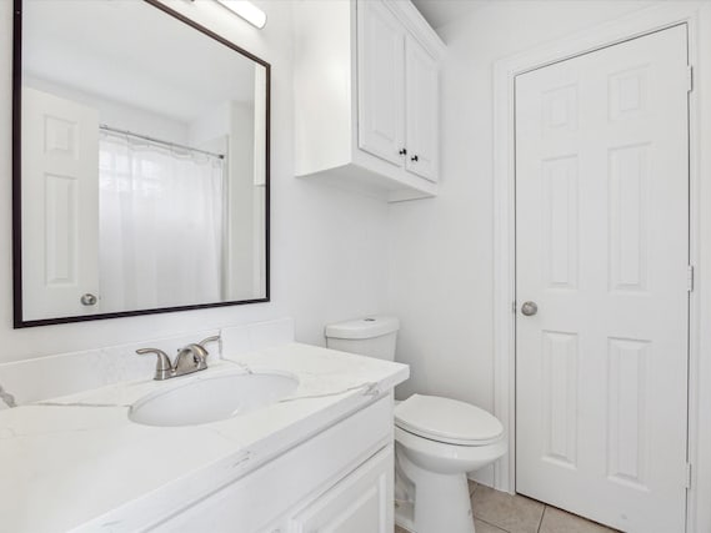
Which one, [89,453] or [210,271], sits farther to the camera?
[210,271]

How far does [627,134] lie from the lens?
4.60ft

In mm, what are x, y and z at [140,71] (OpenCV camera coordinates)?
(-619, -562, 1009)

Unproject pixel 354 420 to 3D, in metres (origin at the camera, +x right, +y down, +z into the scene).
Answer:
(0.00, 0.38, 0.86)

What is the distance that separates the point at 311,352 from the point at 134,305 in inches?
21.8

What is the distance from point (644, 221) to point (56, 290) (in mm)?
1956

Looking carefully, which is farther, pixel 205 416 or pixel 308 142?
pixel 308 142

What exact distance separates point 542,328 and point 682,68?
1.13 metres

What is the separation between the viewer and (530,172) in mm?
1613

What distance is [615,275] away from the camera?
1432mm

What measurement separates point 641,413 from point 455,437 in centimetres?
79

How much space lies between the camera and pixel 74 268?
880 millimetres

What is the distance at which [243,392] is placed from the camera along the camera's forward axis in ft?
3.42

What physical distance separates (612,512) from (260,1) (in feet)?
8.13

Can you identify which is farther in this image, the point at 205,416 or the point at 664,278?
the point at 664,278

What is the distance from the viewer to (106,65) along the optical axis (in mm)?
939

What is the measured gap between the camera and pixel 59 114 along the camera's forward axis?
85 cm

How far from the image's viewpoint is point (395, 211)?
2.02 m

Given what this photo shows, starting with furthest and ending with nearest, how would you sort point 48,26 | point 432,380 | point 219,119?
point 432,380 > point 219,119 > point 48,26

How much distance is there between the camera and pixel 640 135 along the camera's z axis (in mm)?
1379

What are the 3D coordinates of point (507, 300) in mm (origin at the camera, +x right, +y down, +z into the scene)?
(728, 161, 1660)

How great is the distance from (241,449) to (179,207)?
0.77 meters

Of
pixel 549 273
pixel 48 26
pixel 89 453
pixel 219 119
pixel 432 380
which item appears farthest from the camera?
pixel 432 380
